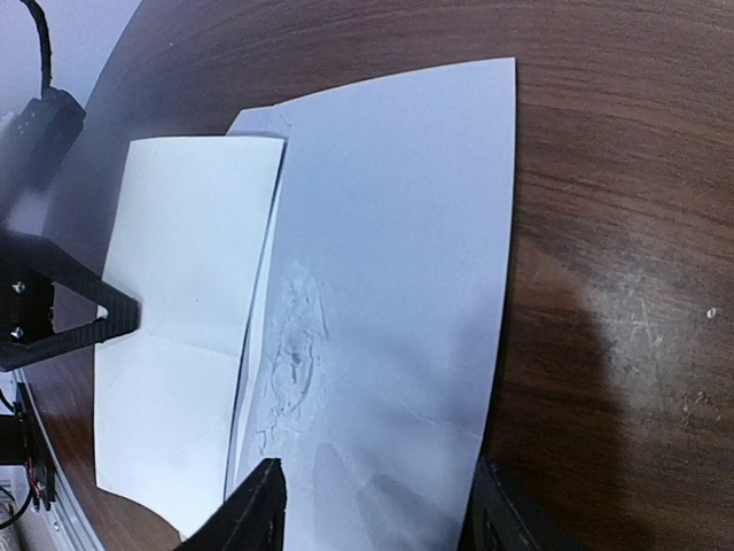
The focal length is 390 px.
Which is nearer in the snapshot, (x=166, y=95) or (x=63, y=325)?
(x=166, y=95)

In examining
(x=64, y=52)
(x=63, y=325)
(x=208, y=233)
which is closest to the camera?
(x=208, y=233)

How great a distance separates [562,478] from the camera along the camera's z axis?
0.083 metres

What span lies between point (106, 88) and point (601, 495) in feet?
1.865

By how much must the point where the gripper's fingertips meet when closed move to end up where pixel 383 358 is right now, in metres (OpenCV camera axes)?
(0.002, -0.029, 0.023)

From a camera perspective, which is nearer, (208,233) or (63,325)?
(208,233)

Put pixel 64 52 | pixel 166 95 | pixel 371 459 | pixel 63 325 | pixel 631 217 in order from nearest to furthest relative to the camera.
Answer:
pixel 631 217, pixel 371 459, pixel 166 95, pixel 63 325, pixel 64 52

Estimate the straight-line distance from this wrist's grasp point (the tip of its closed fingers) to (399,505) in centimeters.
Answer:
1.9

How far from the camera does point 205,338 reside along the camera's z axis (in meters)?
0.153

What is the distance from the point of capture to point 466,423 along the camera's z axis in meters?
0.099

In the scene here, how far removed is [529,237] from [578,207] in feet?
0.054

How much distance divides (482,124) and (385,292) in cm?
6.1

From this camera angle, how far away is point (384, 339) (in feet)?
0.379

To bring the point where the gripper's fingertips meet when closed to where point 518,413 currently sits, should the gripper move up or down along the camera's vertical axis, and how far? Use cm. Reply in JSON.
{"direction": "up", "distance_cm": 1.8}

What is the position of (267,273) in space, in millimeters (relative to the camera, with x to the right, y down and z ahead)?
(-40, 0, 145)

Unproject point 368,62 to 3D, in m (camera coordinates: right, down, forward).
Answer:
(-0.002, -0.086, 0.144)

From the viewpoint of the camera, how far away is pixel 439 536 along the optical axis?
94mm

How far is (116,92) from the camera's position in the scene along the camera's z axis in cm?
33.3

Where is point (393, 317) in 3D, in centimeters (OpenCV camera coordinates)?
(0.6, 1.3, 11.6)

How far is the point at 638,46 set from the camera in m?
0.090

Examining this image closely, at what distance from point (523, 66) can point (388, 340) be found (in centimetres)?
10.0

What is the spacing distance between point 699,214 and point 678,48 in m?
0.058

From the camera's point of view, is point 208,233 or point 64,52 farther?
point 64,52

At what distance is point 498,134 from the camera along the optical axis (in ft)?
0.361

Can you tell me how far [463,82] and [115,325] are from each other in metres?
0.182

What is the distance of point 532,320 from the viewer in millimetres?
97

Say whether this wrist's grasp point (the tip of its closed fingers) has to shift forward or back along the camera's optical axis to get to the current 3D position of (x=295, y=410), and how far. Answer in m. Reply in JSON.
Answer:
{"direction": "forward", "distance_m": 0.034}
